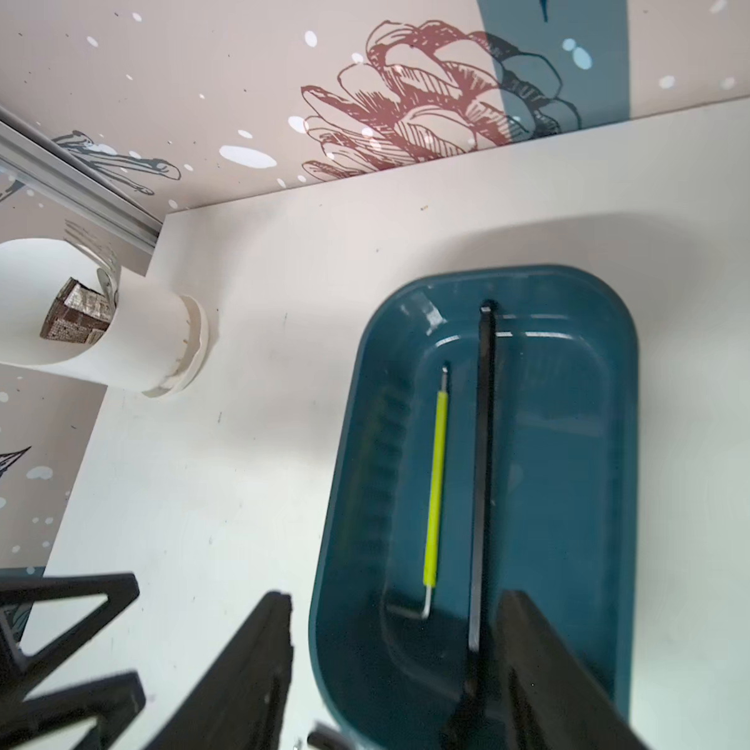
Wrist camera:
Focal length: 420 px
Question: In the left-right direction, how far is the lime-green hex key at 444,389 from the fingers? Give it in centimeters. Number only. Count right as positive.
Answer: 3.9

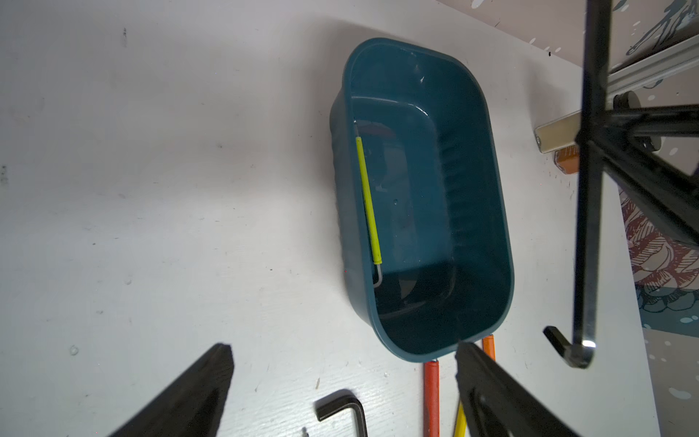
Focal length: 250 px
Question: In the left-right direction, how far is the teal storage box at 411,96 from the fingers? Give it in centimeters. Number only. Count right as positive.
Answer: 7.5

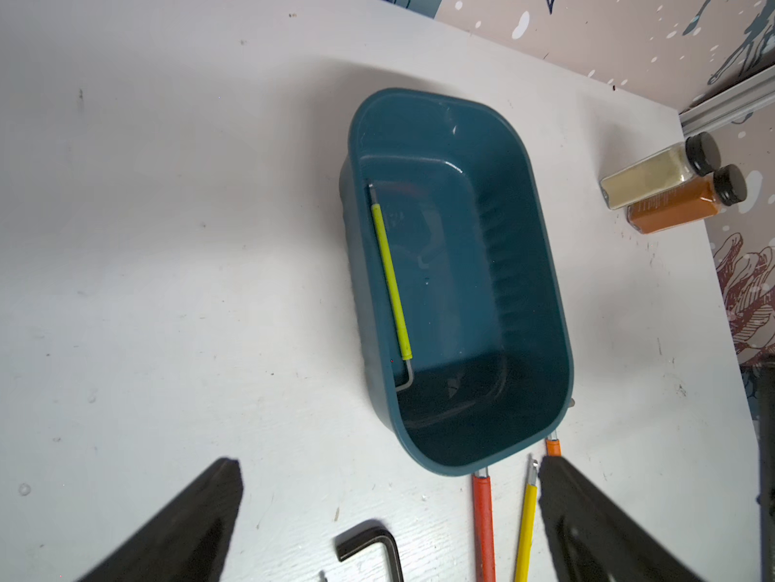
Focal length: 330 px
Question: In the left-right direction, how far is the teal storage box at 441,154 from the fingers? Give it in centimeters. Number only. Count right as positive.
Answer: 4.7

